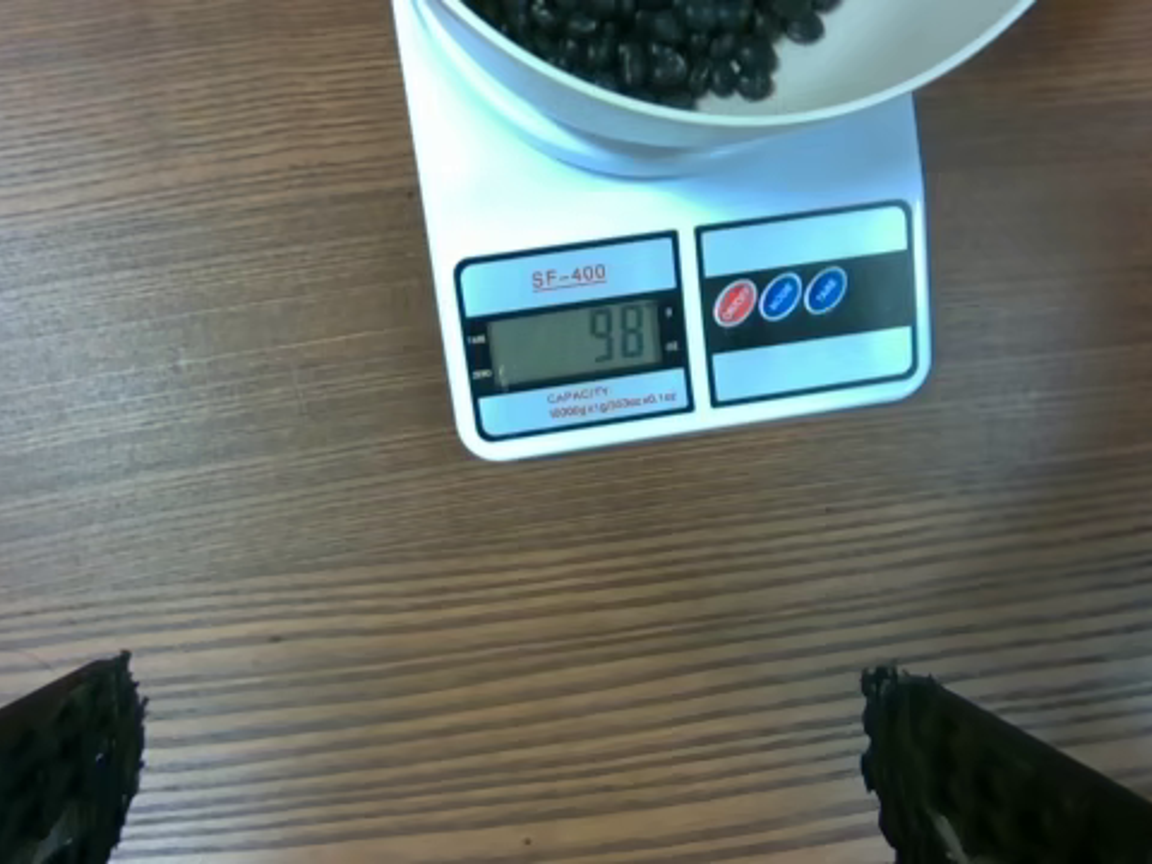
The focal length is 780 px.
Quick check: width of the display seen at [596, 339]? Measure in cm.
2.0 centimeters
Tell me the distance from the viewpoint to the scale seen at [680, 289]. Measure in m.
0.237 meters
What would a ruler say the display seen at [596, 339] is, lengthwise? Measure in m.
0.051 meters
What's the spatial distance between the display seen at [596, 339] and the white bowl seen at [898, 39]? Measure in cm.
10.9 centimeters
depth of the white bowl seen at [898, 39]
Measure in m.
0.188 meters
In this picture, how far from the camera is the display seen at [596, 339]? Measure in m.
0.238 meters
